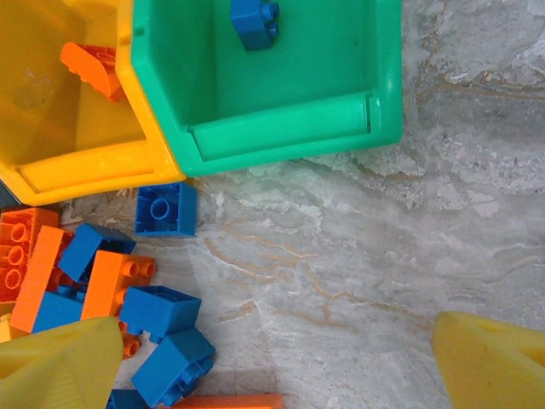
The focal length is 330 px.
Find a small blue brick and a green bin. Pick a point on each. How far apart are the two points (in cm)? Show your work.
Small blue brick: pixel (254, 19), depth ≈ 20.2 cm
Green bin: pixel (280, 137), depth ≈ 17.3 cm
Offset across the image ≈ 8.0 cm
Depth offset = 20.2 − 17.3 = 2.9 cm
Total distance = √(offset across the image² + depth offset²) = √(8.0² + 2.9²) = 8.5 cm
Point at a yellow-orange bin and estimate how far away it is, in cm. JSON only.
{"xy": [77, 166], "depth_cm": 20.2}
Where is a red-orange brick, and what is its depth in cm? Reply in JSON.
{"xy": [93, 66], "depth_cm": 22.5}
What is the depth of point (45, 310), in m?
0.198
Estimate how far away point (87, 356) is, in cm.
7.9
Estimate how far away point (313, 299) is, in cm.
18.7
